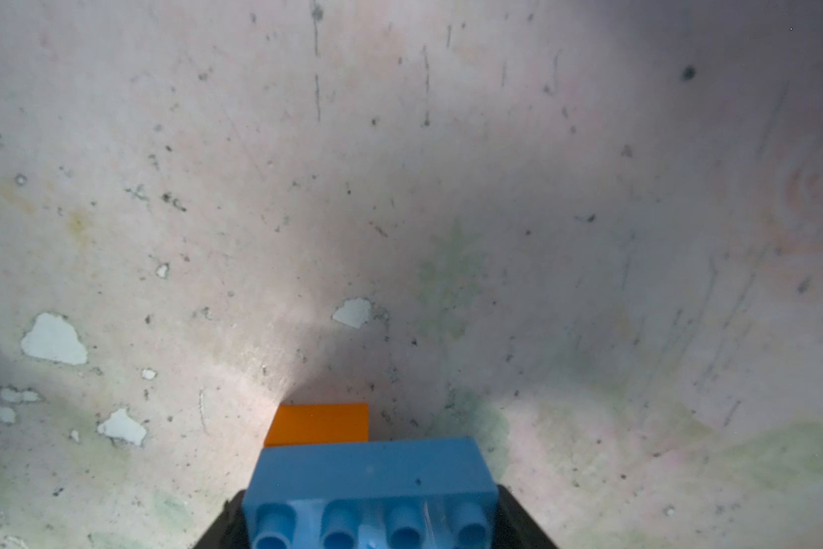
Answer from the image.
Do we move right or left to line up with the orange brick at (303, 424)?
left
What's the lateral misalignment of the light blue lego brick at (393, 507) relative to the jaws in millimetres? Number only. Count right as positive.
6
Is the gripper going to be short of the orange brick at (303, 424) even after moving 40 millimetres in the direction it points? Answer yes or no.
no
